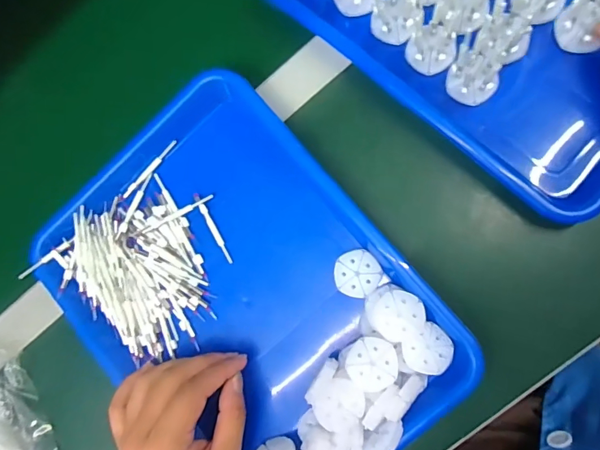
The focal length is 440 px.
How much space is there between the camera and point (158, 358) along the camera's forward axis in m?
0.391

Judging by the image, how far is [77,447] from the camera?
417 millimetres

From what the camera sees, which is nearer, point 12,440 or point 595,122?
point 595,122

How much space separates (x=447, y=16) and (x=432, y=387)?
29.0cm

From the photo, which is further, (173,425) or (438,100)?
(438,100)

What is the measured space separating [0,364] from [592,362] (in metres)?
0.557

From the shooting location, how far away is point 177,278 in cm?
39.2

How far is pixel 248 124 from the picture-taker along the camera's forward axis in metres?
0.369

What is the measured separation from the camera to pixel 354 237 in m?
0.357

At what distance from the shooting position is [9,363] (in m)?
0.422

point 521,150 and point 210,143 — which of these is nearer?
point 521,150

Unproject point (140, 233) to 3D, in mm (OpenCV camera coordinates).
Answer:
(-138, 7, 397)

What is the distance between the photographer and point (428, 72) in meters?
0.355

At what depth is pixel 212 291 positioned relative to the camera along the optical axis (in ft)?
1.277

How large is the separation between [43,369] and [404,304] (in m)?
0.338

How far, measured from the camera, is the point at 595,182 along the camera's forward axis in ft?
1.021

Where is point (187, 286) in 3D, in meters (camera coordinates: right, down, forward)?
(-0.097, 0.053, 0.391)

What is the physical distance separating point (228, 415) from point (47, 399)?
0.193 metres

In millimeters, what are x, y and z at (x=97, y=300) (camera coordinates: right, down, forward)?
(-173, 65, 395)

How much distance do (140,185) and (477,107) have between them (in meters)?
0.296

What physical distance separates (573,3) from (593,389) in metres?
0.325
